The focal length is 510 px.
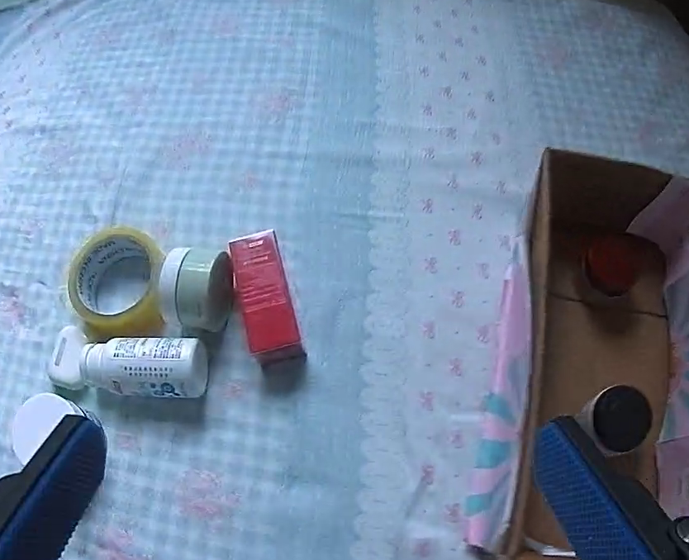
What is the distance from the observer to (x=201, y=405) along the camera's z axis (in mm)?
404

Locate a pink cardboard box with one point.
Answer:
(510, 358)

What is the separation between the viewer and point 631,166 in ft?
1.209

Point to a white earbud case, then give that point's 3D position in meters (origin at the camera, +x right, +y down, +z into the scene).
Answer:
(68, 358), at (-0.244, 0.071, 0.401)

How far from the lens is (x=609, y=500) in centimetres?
8.3

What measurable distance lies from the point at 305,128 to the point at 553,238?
0.272 meters

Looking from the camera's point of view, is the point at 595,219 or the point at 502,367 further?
the point at 595,219

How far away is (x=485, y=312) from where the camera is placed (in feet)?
1.410

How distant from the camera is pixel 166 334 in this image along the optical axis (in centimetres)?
42.8

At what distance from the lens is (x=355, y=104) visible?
0.524 meters

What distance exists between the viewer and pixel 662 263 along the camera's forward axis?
42.6 cm

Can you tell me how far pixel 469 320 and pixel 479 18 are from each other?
1.332 feet

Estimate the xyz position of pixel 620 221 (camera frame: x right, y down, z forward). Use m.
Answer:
(0.258, -0.054, 0.422)

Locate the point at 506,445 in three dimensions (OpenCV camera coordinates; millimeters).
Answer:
(118, 119, 340)

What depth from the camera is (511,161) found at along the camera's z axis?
0.489 meters

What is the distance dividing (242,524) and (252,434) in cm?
7.6

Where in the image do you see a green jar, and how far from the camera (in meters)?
(197, 286), 0.384 meters

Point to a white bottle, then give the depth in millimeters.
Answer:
(151,367), 373 millimeters

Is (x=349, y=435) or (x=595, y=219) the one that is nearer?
(x=349, y=435)

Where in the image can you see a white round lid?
(37,424)

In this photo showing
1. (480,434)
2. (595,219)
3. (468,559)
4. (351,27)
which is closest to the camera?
(468,559)

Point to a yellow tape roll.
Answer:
(116, 282)

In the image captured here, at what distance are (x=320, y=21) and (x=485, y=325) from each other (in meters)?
0.422
